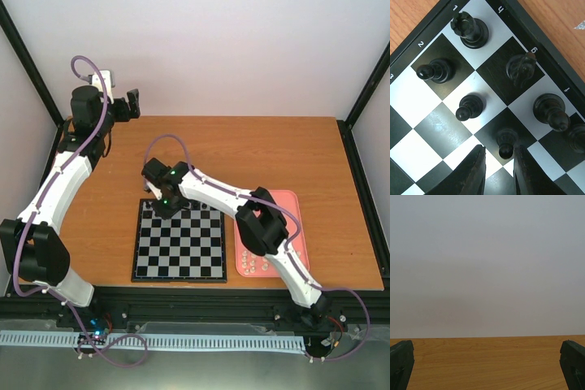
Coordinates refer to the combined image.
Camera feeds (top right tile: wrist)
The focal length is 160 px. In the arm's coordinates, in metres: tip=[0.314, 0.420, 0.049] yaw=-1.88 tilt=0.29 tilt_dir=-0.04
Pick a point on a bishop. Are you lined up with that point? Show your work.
Bishop: at (551, 110)
Going straight down, the gripper lands at: (501, 153)
Gap right in the image ≈ 0.026 m
Gap up in the image ≈ 0.029 m
Image right, in the arm's axes = (cos(yaw), sin(yaw)) = (cos(-1.88), sin(-1.88)) = (-0.304, -0.953)
Image up, in the arm's axes = (-sin(yaw), cos(yaw)) = (0.953, -0.304)
Move = gap right × image right + gap up × image up = 0.026 × (-0.304, -0.953) + 0.029 × (0.953, -0.304) = (0.020, -0.034) m
New position = tip + move = (0.314, 0.420) + (0.020, -0.034) = (0.334, 0.386) m
Length of the move = √(0.020² + (-0.034)²) = 0.039 m
Lined up (within 0.02 m)? 0.039 ≥ 0.02, so no
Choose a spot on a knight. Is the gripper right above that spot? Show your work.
Knight: at (520, 68)
Going straight down, the gripper lands at: (501, 153)
Gap right in the image ≈ 0.010 m
Gap up in the image ≈ 0.050 m
Image right, in the arm's axes = (cos(yaw), sin(yaw)) = (cos(-1.88), sin(-1.88)) = (-0.304, -0.953)
Image up, in the arm's axes = (-sin(yaw), cos(yaw)) = (0.953, -0.304)
Move = gap right × image right + gap up × image up = 0.010 × (-0.304, -0.953) + 0.050 × (0.953, -0.304) = (0.045, -0.025) m
New position = tip + move = (0.314, 0.420) + (0.045, -0.025) = (0.359, 0.395) m
Length of the move = √(0.045² + (-0.025)²) = 0.051 m
Lined up (within 0.02 m)? 0.051 ≥ 0.02, so no
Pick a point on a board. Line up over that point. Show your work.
Board: at (406, 101)
Going straight down, the gripper lands at: (501, 153)
Gap right in the image ≈ -0.068 m
Gap up in the image ≈ 0.028 m
Image right, in the arm's axes = (cos(yaw), sin(yaw)) = (cos(-1.88), sin(-1.88)) = (-0.304, -0.953)
Image up, in the arm's axes = (-sin(yaw), cos(yaw)) = (0.953, -0.304)
Move = gap right × image right + gap up × image up = -0.068 × (-0.304, -0.953) + 0.028 × (0.953, -0.304) = (0.047, 0.056) m
New position = tip + move = (0.314, 0.420) + (0.047, 0.056) = (0.361, 0.476) m
Length of the move = √(0.047² + 0.056²) = 0.073 m
Lined up already (within 0.02 m)? 0.073 ≥ 0.02, so no
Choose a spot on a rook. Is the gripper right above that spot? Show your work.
Rook: at (468, 28)
Going straight down, the gripper lands at: (501, 153)
Gap right in the image ≈ -0.014 m
Gap up in the image ≈ 0.068 m
Image right, in the arm's axes = (cos(yaw), sin(yaw)) = (cos(-1.88), sin(-1.88)) = (-0.304, -0.953)
Image up, in the arm's axes = (-sin(yaw), cos(yaw)) = (0.953, -0.304)
Move = gap right × image right + gap up × image up = -0.014 × (-0.304, -0.953) + 0.068 × (0.953, -0.304) = (0.069, -0.007) m
New position = tip + move = (0.314, 0.420) + (0.069, -0.007) = (0.383, 0.413) m
Length of the move = √(0.069² + (-0.007)²) = 0.069 m
Lined up (within 0.02 m)? 0.069 ≥ 0.02, so no
